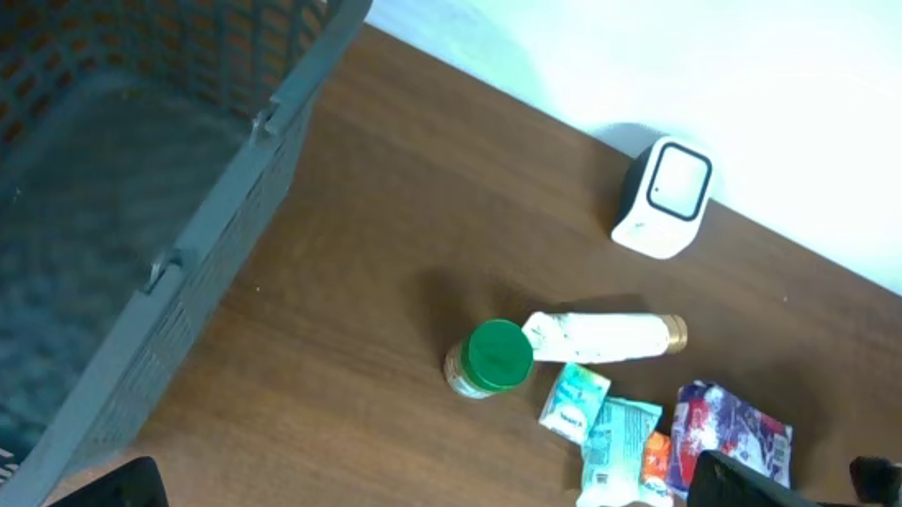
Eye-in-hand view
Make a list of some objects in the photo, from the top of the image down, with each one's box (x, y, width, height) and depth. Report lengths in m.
white plastic device: [612, 136, 103, 123], 0.643 m
white bottle: [522, 312, 165, 52], 0.592 m
jar with green lid: [444, 320, 89, 79], 0.501 m
teal snack packet: [540, 363, 72, 83], 0.573 m
purple snack packet: [666, 381, 126, 116], 0.590 m

